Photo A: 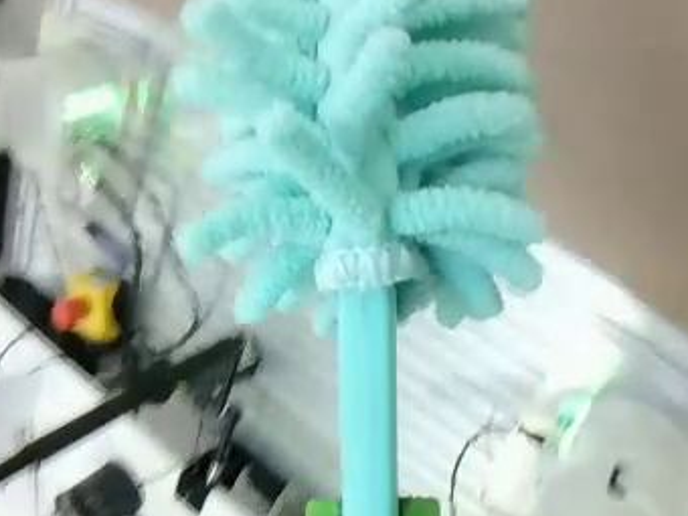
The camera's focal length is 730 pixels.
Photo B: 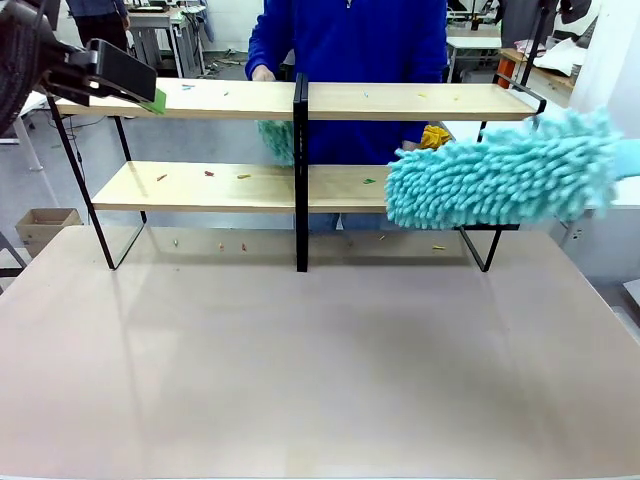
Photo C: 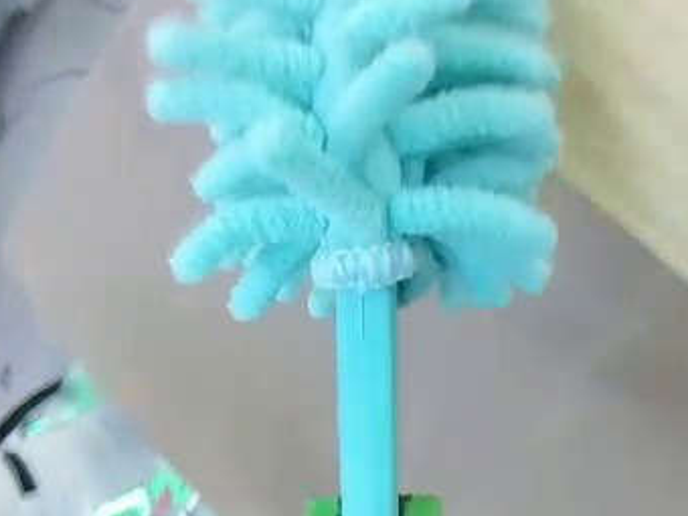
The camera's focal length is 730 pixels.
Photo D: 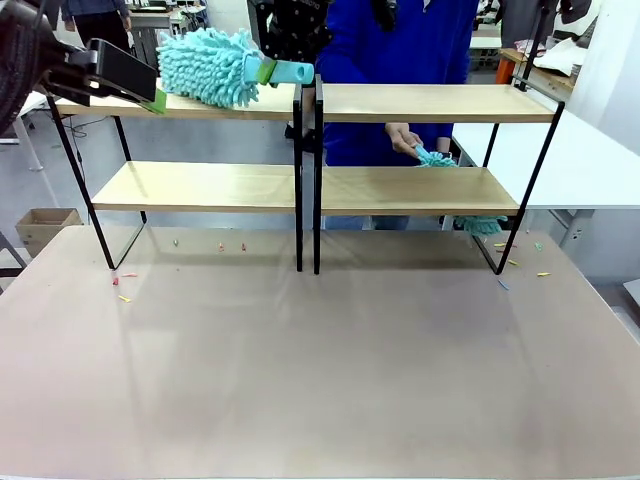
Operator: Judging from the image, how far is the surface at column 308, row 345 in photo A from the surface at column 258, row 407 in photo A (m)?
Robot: About 0.130m
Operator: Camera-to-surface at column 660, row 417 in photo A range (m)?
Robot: About 0.610m
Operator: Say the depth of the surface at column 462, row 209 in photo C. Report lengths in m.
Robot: About 0.119m
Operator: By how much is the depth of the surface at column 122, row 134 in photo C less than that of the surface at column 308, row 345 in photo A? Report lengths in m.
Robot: 0.152m
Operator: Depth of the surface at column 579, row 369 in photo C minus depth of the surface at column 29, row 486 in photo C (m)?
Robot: About -0.185m
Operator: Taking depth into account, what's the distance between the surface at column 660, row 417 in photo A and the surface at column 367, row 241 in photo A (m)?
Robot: About 0.582m
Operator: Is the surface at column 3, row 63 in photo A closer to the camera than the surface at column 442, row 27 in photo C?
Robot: No
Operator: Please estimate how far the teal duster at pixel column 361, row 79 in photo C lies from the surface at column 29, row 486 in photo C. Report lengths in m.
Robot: About 0.720m
